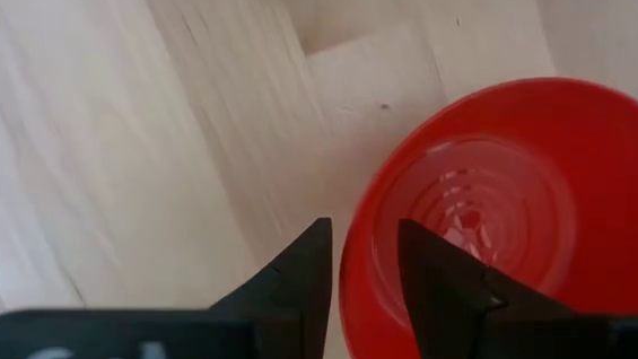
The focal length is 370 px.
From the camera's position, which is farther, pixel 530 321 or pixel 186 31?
pixel 186 31

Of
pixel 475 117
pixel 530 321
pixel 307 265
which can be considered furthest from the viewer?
pixel 475 117

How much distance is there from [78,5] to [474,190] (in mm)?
173

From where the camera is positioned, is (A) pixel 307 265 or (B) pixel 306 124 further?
(B) pixel 306 124

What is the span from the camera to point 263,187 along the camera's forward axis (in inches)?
6.05

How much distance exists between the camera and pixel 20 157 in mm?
148

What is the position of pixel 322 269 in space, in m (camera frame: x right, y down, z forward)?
(0.001, 0.019, 0.077)

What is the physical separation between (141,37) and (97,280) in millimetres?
100

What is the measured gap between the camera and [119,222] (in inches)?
5.97

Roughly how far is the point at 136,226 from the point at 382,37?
12.8 cm

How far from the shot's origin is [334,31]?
151 mm

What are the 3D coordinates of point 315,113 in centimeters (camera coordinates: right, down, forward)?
(-0.1, -2.8, 15.3)

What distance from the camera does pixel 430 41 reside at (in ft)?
0.502

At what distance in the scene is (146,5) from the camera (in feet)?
0.481

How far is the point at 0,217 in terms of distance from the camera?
0.149 m

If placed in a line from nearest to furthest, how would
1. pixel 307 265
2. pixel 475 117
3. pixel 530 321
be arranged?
pixel 530 321 < pixel 307 265 < pixel 475 117

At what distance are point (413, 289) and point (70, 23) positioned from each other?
159mm

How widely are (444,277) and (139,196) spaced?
0.127 meters

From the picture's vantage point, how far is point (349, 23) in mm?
151

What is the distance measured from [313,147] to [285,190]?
22 mm

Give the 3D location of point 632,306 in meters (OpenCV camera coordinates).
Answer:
(0.121, 0.049, 0.133)

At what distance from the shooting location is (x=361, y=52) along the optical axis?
15.2 centimetres

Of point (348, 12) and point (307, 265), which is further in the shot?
point (348, 12)
